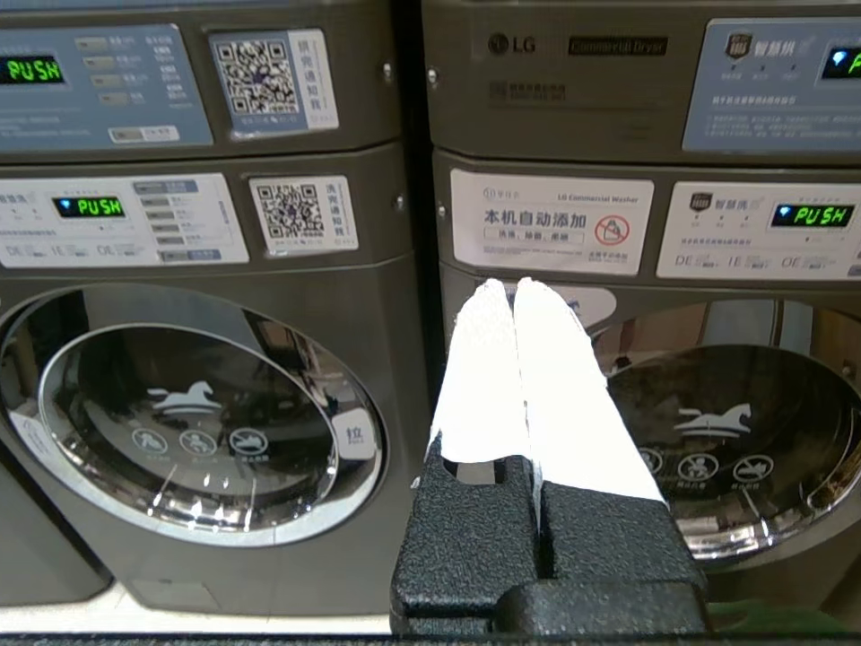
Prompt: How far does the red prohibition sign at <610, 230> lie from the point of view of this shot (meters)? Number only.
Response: 0.589

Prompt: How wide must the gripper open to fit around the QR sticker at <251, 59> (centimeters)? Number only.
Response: 6.4

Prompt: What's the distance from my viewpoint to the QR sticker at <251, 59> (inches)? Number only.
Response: 20.4

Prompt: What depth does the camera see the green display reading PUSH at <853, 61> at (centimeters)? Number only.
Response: 47.1

